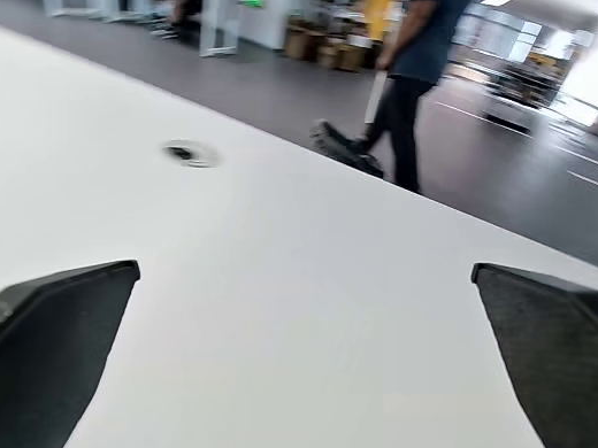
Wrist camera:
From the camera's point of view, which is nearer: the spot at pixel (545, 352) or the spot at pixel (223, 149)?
the spot at pixel (545, 352)
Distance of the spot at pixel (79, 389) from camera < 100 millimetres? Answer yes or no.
yes
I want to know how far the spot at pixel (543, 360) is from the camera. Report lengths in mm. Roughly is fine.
approximately 68 millimetres
